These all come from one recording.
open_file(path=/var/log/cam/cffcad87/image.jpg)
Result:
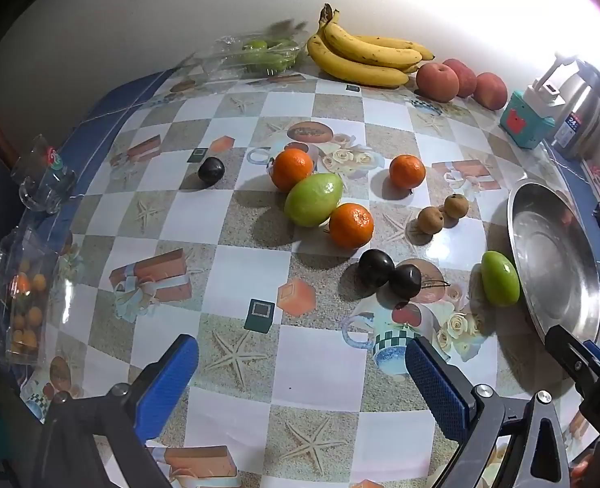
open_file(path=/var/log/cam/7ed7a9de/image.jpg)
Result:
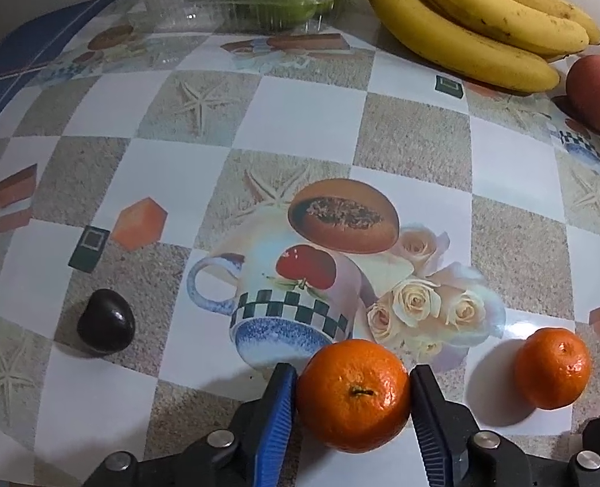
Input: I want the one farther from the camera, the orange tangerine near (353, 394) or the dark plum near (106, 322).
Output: The dark plum.
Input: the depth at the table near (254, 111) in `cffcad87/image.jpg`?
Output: Depth: 29.7 centimetres.
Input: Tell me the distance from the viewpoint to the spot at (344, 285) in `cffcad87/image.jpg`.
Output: The camera is 19.5 centimetres from the spot at (344, 285) in `cffcad87/image.jpg`.
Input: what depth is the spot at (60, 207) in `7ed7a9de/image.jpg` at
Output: Estimated at 17.5 centimetres.
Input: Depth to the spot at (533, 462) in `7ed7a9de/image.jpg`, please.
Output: I'd say 5.8 centimetres.
